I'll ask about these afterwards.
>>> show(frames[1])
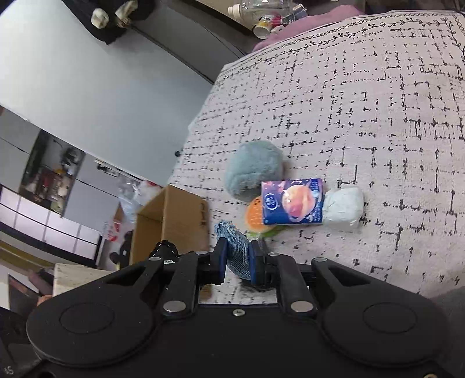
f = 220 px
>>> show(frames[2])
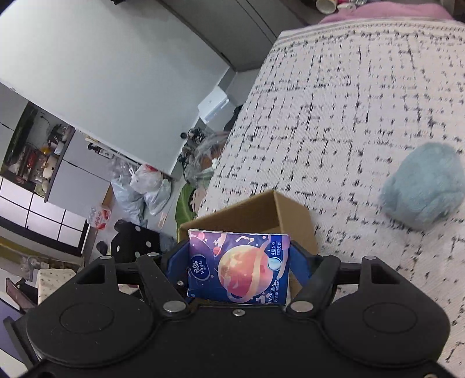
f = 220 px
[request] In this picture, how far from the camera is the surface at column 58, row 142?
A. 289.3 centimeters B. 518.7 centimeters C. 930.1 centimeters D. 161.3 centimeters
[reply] D.
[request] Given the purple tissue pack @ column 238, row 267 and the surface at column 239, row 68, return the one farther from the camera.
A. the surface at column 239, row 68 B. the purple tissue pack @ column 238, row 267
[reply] A.
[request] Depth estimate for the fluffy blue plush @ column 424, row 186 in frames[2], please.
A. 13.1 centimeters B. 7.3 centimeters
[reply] A.
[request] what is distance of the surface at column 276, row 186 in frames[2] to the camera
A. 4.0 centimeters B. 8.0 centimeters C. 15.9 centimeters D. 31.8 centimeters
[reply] D.
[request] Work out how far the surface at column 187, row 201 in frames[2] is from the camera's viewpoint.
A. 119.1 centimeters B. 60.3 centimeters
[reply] A.
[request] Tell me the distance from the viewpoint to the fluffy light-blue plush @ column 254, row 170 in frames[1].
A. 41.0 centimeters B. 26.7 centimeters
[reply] B.
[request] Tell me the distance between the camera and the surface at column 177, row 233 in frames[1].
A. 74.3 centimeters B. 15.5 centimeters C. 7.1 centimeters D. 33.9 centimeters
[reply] D.
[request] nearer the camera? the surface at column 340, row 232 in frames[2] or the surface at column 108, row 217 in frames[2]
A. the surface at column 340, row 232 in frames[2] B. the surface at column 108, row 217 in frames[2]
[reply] A.
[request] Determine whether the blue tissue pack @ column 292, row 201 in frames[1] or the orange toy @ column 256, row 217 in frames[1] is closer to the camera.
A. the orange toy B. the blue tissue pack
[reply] B.
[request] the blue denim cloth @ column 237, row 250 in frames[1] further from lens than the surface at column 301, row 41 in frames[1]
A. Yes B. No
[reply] B.
